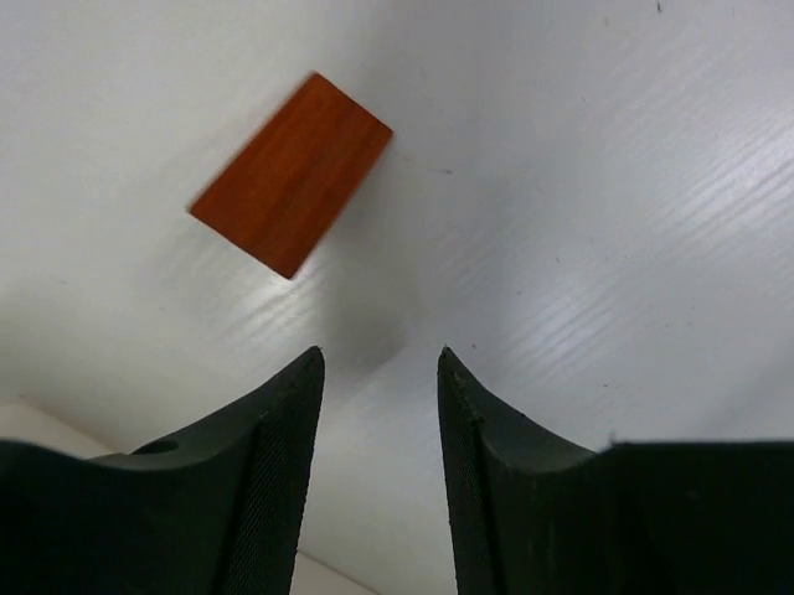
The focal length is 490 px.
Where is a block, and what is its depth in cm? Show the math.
Location: (279, 195)
Opposite edges: (238, 246), (349, 98)
Size in pixels = sqrt((349 - 238)**2 + (246 - 98)**2) = 185 px
Real size ~ 5.2 cm
Depth = focal length * real size / size in pixels = 490 * 5.2 / 185 = 13.8 cm
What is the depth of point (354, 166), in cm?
13.9
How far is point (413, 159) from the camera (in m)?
0.149
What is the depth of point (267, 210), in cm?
13.0
